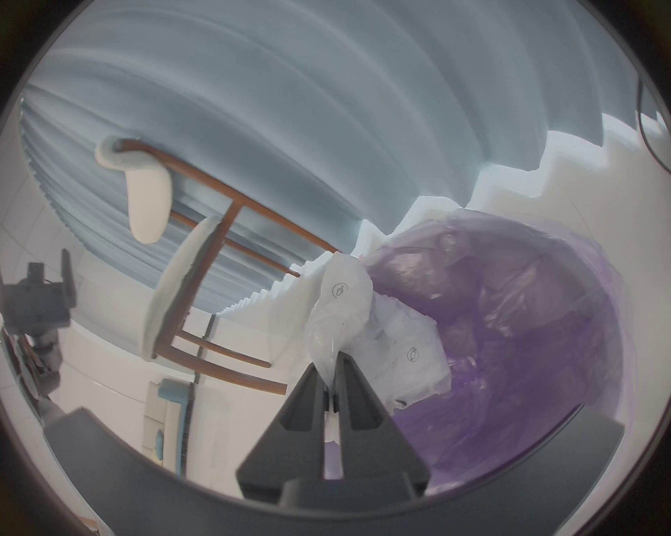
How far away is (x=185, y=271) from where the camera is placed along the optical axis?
27.6 cm

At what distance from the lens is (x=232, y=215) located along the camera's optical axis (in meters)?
0.419

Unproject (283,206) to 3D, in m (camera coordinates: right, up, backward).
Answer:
(-0.131, 0.157, -0.443)

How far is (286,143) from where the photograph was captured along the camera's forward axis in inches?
11.39

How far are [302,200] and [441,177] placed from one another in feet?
1.095

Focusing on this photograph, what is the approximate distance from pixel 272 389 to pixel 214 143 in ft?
1.915

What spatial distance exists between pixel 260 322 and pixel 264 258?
1.498 ft

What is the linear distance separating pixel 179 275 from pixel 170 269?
0.026 m

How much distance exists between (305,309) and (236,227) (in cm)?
41.1

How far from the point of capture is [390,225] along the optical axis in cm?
46.5

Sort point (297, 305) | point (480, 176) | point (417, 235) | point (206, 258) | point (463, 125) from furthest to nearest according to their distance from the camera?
point (297, 305)
point (206, 258)
point (480, 176)
point (463, 125)
point (417, 235)

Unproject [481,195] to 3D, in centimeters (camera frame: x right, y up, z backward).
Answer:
(33.5, 16.6, -32.8)

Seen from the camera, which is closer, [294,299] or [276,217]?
[276,217]

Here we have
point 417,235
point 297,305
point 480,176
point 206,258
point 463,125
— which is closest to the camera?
point 417,235

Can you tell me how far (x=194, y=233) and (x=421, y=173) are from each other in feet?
1.675

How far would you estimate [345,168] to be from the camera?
351mm

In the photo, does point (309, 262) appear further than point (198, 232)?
Yes

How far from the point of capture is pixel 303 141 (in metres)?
0.297

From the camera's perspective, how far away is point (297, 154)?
1.007 feet

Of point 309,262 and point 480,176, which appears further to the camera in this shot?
point 309,262

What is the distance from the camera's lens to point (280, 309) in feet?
2.856

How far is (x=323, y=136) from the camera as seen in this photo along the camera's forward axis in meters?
0.306

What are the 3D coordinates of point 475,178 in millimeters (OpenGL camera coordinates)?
(302, 191, -304)
